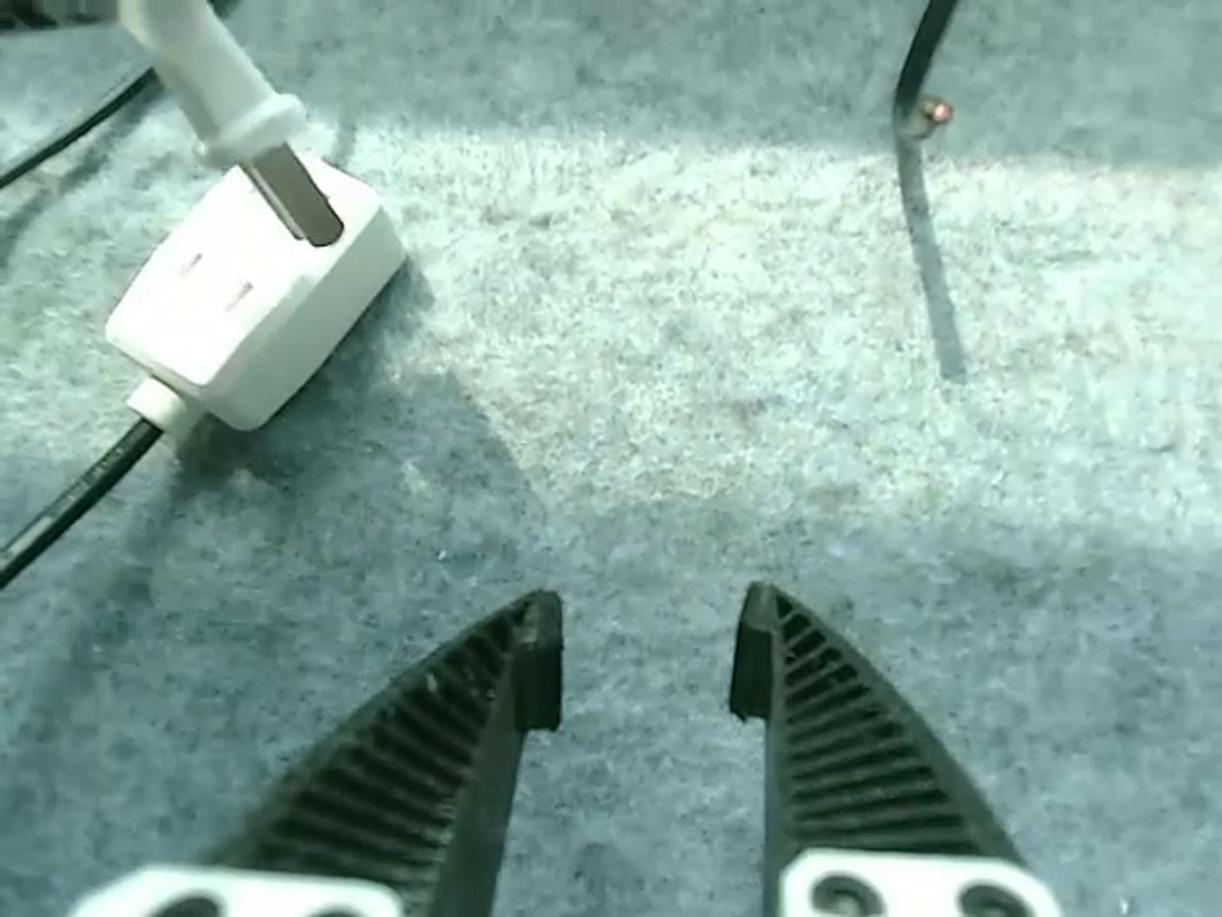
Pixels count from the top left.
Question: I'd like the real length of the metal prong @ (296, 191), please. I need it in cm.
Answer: 1.7 centimetres

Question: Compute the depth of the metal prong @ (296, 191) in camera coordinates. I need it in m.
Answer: 0.124 metres

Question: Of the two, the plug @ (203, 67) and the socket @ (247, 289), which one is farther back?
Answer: The socket

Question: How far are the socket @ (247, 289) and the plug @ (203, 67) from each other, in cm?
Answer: 4.7 centimetres

